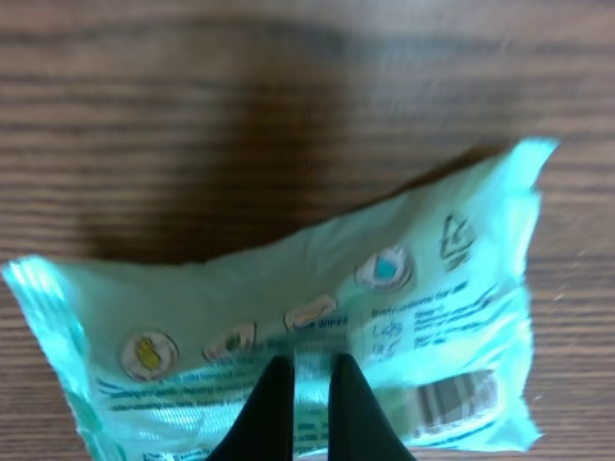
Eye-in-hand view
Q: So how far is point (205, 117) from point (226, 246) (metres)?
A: 0.037 m
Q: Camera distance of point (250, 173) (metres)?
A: 0.115 m
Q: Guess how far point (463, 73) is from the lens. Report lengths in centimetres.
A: 10.6 cm
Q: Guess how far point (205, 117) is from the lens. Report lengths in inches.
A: 4.3 in
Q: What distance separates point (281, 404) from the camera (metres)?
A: 0.074 m
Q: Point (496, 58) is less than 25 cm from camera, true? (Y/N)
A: Y
